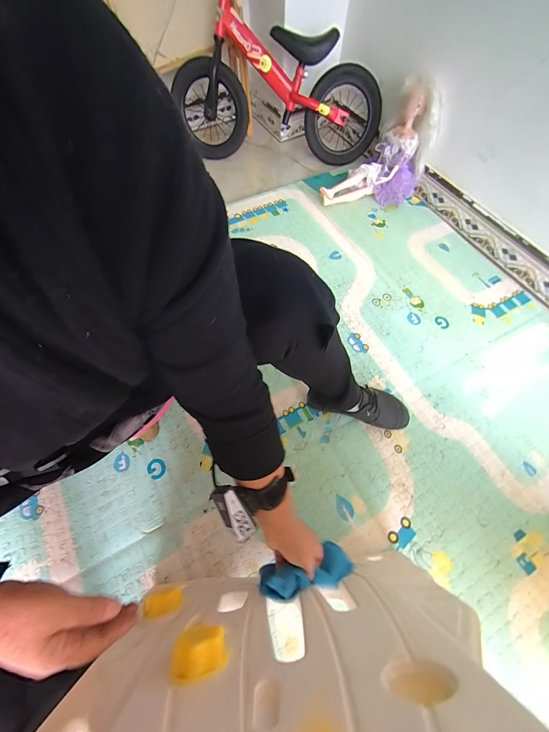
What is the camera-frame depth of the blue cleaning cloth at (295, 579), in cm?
44.0
